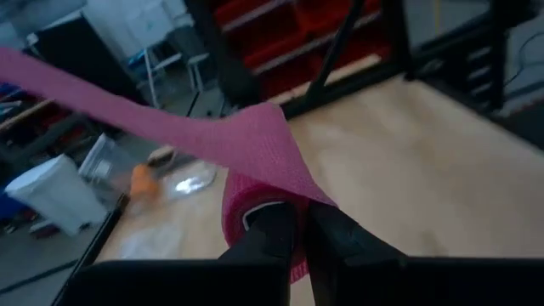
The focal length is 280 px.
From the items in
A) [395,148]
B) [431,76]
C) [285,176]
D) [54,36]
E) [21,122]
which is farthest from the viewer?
[54,36]

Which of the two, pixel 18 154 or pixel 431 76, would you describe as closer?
pixel 431 76

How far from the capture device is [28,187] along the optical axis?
2039 mm

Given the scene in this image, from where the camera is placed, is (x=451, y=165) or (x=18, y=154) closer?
(x=451, y=165)

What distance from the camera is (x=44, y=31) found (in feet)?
11.829

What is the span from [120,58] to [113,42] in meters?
0.238

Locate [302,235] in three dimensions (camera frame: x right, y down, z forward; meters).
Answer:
(0.010, 0.028, 0.097)

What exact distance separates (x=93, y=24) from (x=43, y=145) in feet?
7.345

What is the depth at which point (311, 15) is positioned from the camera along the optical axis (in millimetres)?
1883

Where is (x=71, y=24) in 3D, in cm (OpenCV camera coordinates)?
(-281.5, -182.9, 378.9)

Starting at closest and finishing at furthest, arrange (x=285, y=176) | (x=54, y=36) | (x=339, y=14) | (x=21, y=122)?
(x=285, y=176), (x=339, y=14), (x=21, y=122), (x=54, y=36)

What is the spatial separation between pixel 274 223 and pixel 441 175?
35.7cm

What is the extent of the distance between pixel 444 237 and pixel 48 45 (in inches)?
190.88

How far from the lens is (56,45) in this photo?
3.666 meters

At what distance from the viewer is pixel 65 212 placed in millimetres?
2256

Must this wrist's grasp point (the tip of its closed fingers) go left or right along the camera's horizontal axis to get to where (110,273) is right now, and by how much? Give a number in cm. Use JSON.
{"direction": "left", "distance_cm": 3.1}

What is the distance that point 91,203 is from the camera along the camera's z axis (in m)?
2.370

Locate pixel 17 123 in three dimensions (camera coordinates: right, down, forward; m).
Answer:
(-2.710, -0.336, 2.876)

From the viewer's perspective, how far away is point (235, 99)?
0.631 metres

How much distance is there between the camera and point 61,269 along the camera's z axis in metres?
2.009

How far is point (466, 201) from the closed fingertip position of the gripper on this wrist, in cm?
29.7

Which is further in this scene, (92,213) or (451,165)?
(92,213)

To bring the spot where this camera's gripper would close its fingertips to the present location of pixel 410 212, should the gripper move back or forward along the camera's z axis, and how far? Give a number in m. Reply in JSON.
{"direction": "forward", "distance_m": 0.223}

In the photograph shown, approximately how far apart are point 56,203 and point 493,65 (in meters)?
2.802

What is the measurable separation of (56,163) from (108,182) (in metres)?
2.096

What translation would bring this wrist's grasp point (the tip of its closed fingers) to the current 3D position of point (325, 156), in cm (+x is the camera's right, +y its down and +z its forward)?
(8.1, -1.7, 38.2)

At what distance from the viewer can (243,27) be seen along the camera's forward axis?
1830 millimetres
